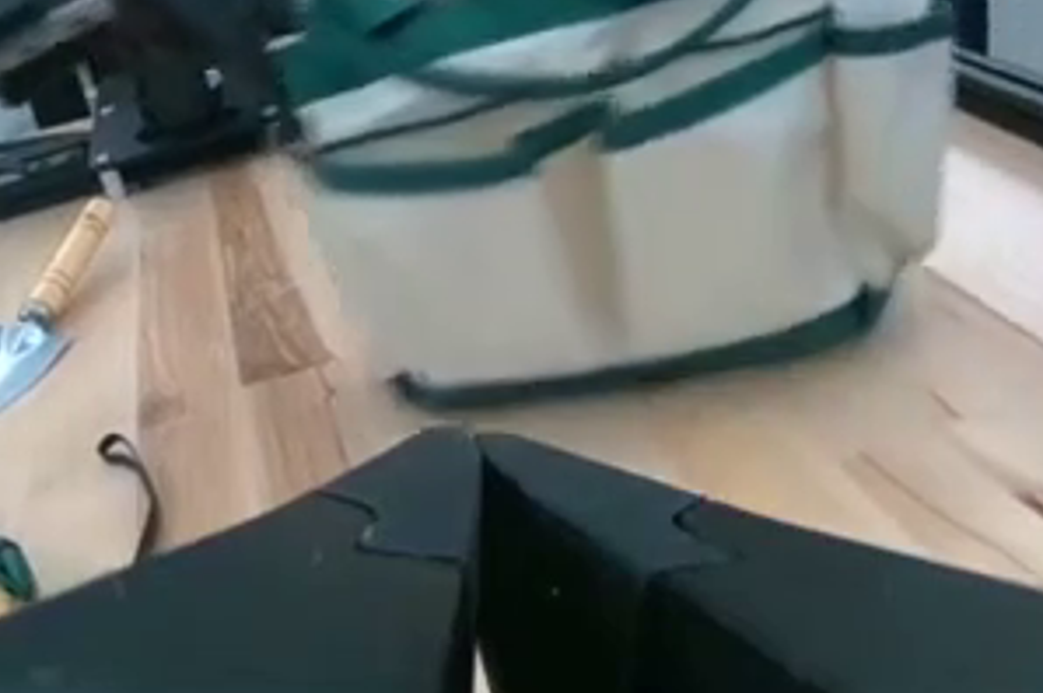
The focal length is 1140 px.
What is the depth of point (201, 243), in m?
0.603
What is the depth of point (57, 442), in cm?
46.0
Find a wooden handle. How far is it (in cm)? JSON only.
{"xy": [57, 285], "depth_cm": 56.7}
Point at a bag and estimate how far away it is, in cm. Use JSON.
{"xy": [624, 124], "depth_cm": 34.7}
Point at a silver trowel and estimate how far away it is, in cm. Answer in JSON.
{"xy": [8, 351], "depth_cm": 52.1}
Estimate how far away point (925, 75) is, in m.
0.348
